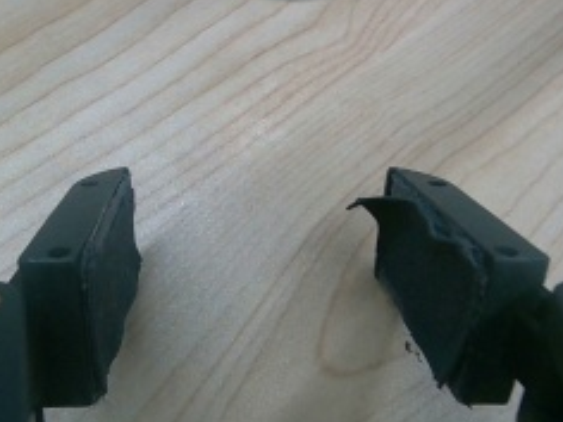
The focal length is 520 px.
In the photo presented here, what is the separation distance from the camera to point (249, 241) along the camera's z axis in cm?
11.5

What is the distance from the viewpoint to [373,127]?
0.132m

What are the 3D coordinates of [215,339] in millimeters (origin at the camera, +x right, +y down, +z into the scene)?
(-14, 26, 104)

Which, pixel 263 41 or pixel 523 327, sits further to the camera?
pixel 263 41

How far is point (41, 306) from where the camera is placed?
69 millimetres

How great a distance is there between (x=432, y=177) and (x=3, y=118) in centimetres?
10.1

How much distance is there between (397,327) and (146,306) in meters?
0.052

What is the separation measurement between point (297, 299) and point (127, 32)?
0.281 ft

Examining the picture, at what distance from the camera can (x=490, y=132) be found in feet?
0.444

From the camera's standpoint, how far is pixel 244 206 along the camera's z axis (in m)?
0.119

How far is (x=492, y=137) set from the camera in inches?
5.30

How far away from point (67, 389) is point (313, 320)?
5.2cm

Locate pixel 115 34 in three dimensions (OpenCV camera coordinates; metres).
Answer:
(-0.045, -0.048, 0.137)

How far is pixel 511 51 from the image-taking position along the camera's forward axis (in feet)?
0.487

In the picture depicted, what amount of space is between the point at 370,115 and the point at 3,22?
0.102 metres

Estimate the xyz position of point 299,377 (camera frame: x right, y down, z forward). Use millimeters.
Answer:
(3, 33, 103)

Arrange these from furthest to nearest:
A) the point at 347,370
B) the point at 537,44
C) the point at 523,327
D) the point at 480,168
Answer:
the point at 537,44, the point at 480,168, the point at 347,370, the point at 523,327

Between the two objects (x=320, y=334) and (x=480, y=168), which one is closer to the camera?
(x=320, y=334)

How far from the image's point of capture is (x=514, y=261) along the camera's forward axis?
0.232 feet

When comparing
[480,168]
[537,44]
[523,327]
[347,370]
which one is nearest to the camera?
[523,327]

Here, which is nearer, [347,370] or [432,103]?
[347,370]

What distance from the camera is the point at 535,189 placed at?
12.9 cm
